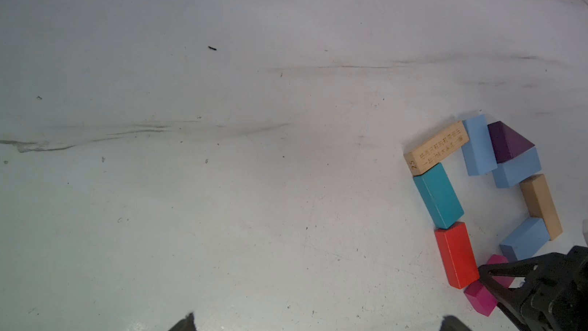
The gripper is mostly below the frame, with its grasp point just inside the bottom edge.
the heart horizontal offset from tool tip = Right by 13 centimetres
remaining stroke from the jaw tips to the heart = 16 centimetres
